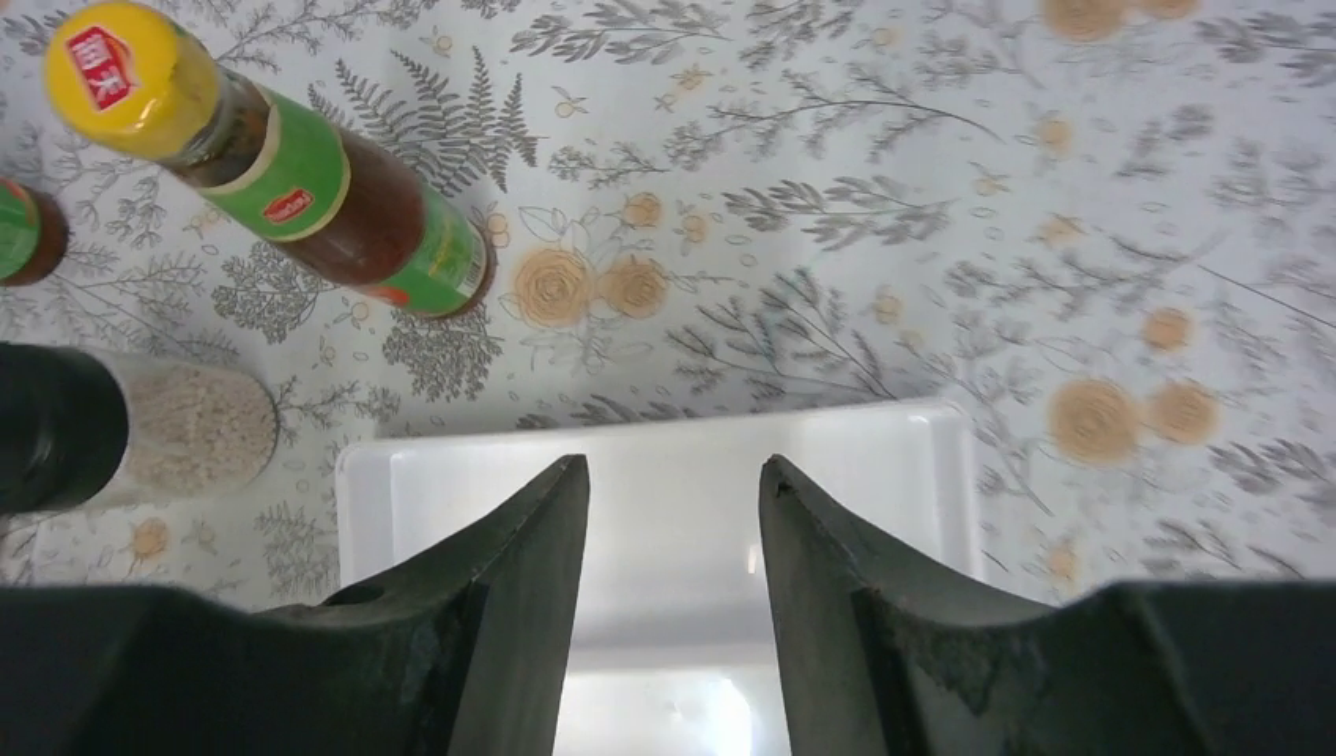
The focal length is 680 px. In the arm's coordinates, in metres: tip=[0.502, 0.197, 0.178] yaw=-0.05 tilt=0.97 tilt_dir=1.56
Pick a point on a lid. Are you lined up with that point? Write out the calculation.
Lid: pixel (131, 71)
Spot straight below the gripper: (697, 457)
Gap right in the picture ~ -0.117 m
Gap up in the picture ~ 0.087 m
Picture right, in the arm's axes = (cos(yaw), sin(yaw)) = (cos(-0.05), sin(-0.05)) = (0.999, -0.050)
Picture up, in the arm's axes = (-sin(yaw), cos(yaw)) = (0.050, 0.999)
Move = gap right * picture right + gap up * picture up = -0.117 * (0.999, -0.050) + 0.087 * (0.050, 0.999) = (-0.113, 0.093) m
Goal = tip + move = (0.502, 0.197) + (-0.113, 0.093) = (0.389, 0.290) m
Length of the move = sqrt((-0.113)**2 + 0.093**2) = 0.146 m
Lined up (within 0.02 m)? 0.146 >= 0.02, so no
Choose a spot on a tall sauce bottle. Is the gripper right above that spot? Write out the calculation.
Tall sauce bottle: pixel (308, 185)
Spot straight below the gripper: (697, 457)
Gap right in the picture ~ -0.107 m
Gap up in the picture ~ 0.081 m
Picture right, in the arm's axes = (cos(yaw), sin(yaw)) = (cos(-0.05), sin(-0.05)) = (0.999, -0.050)
Picture up, in the arm's axes = (-sin(yaw), cos(yaw)) = (0.050, 0.999)
Move = gap right * picture right + gap up * picture up = -0.107 * (0.999, -0.050) + 0.081 * (0.050, 0.999) = (-0.103, 0.086) m
Goal = tip + move = (0.502, 0.197) + (-0.103, 0.086) = (0.399, 0.283) m
Length of the move = sqrt((-0.103)**2 + 0.086**2) = 0.134 m
Lined up (within 0.02 m)? 0.134 >= 0.02, so no
